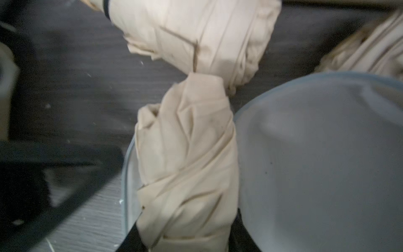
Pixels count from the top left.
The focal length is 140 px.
lens-to-point at (85,220) distance (cm) = 14.6
the point at (50,114) observed depth (cm) = 15.6
the point at (88,135) depth from viewpoint (cm) = 14.6
closer to camera (the point at (181,111) vs the point at (319,140)) = point at (181,111)
3D dist the point at (181,111) to the point at (244,16) (cm) = 5.8
lens-to-point at (244,16) distance (cm) = 7.4
measured depth of the point at (283,121) (cm) = 8.9
